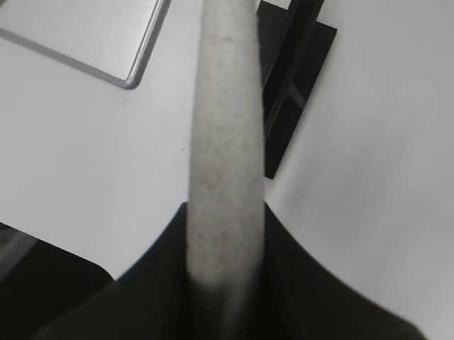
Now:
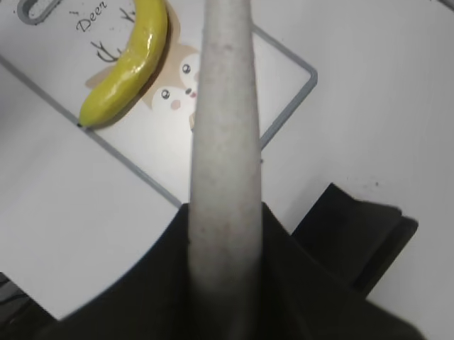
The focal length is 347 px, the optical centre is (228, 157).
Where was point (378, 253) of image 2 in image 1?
[294, 14]
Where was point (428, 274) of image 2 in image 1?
[385, 74]
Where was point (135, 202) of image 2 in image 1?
[56, 85]
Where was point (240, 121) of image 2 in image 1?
moved
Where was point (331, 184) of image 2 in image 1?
[261, 4]
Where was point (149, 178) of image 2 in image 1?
[61, 53]
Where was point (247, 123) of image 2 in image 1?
moved
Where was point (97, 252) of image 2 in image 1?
[33, 149]
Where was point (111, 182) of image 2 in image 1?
[22, 70]
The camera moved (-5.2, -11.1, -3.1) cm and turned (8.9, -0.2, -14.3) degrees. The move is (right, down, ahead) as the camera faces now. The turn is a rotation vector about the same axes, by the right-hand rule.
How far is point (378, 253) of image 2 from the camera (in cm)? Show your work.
In image 1: (294, 14)
Lens distortion: small
With the camera's turn undone = (294, 14) rotated by (-8.9, 0.2, 14.3) degrees = (318, 93)
Shift in y = 93 - 253 = -160 px
Pixels from centre = 93 - 157 = -64 px
Depth = (focal length * move down - pixels from centre * move ahead) / shift = (347 * (-11.1) - (-64) * (-3.1)) / (-160) = (-3851.7 - 198.4) / (-160) = -4050.1 / (-160) = 25.3 cm
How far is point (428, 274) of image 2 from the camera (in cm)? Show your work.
In image 1: (385, 74)
Lens distortion: small
With the camera's turn undone = (385, 74) rotated by (-8.9, 0.2, 14.3) degrees = (393, 169)
Shift in y = 169 - 274 = -105 px
Pixels from centre = 169 - 157 = 12 px
Depth = (focal length * move down - pixels from centre * move ahead) / shift = (347 * (-11.1) - 12 * (-3.1)) / (-105) = (-3851.7 - (-37.2)) / (-105) = -3814.5 / (-105) = 36.3 cm
